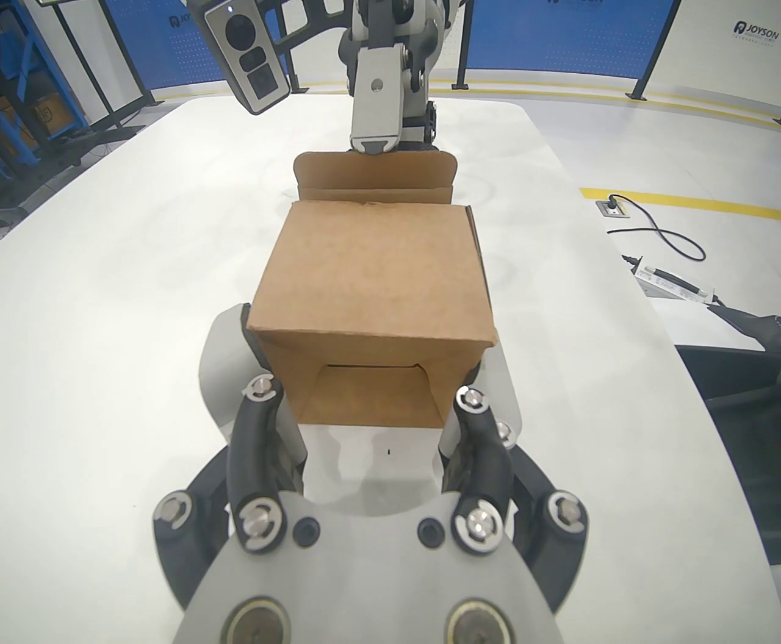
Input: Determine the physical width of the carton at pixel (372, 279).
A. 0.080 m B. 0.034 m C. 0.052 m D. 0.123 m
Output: A
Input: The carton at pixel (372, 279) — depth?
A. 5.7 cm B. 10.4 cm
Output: B
